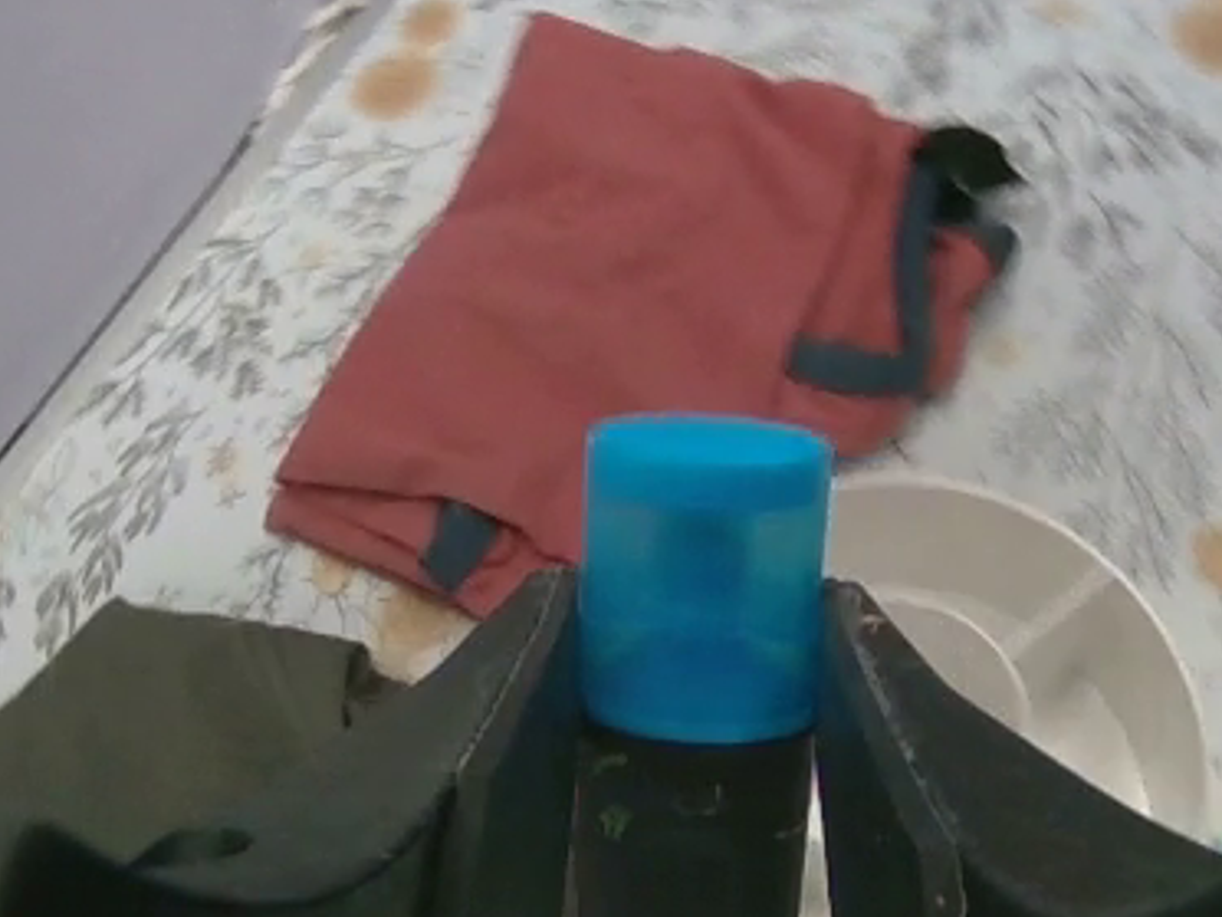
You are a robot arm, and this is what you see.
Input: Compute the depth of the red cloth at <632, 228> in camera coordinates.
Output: about 476 mm
